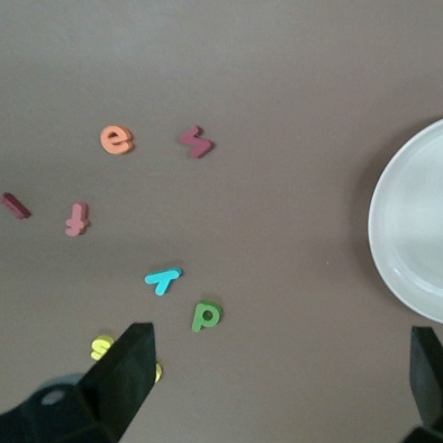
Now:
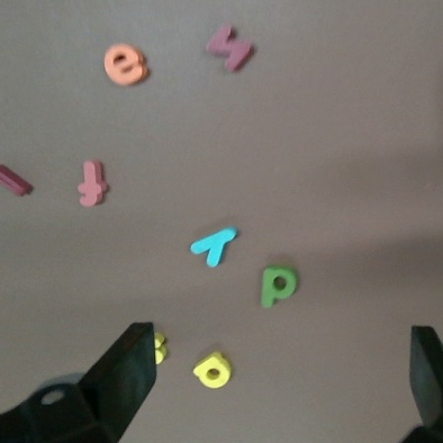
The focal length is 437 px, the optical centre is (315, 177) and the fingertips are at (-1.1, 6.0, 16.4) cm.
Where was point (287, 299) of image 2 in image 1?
[212, 328]
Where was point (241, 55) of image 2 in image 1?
[203, 148]
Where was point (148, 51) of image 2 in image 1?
[136, 132]
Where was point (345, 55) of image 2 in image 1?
[280, 161]
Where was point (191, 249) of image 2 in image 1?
[145, 279]
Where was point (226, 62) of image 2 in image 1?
[192, 150]
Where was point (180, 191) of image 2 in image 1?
[143, 236]
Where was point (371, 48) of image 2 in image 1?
[300, 159]
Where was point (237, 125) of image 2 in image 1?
[193, 196]
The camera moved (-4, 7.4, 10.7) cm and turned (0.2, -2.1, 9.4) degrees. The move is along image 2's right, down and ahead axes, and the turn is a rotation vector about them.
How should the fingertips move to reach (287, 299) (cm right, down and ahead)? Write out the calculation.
In image 1: (212, 328)
Lens distortion: small
Without the rotation = (212, 328) rotated by (-0.2, 2.1, -9.4) degrees = (255, 342)
Parallax in y = 342 - 299 = 43 px
Pixels from centre = 342 - 177 = 165 px
Depth = (focal length * move down - pixels from centre * move ahead) / parallax = (437 * 7.4 - 165 * 10.7) / 43 = (3233.8 - 1765.5) / 43 = 1468.3 / 43 = 34.1 cm
Right of the camera = (x - centre x) * depth / focal length = (287 - 315) * 34.1 / 437 = -2.2 cm
Down from the camera = (y - centre y) * depth / focal length = (299 - 177) * 34.1 / 437 = 9.5 cm
From the fingertips = (right, down, depth) - fingertips = (-2.2, 9.5, 34.1) - (-1.1, 6.0, 16.4) = (-1.1, 3.5, 17.7) cm
Between the fingers? no
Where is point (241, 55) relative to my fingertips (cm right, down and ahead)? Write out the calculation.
In image 1: (203, 148)
Lens distortion: small
Without the rotation = (203, 148) rotated by (-0.2, 2.1, -9.4) degrees = (217, 167)
Parallax in y = 167 - 55 = 112 px
Pixels from centre = 167 - 177 = -10 px
Depth = (focal length * move down - pixels from centre * move ahead) / parallax = (437 * 7.4 - (-10) * 10.7) / 112 = (3233.8 - (-107)) / 112 = 3340.8 / 112 = 29.8 cm
Right of the camera = (x - centre x) * depth / focal length = (241 - 315) * 29.8 / 437 = -5.0 cm
Down from the camera = (y - centre y) * depth / focal length = (55 - 177) * 29.8 / 437 = -8.3 cm
From the fingertips = (right, down, depth) - fingertips = (-5.0, -8.3, 29.8) - (-1.1, 6.0, 16.4) = (-3.9, -14.3, 13.4) cm
Between the fingers? no
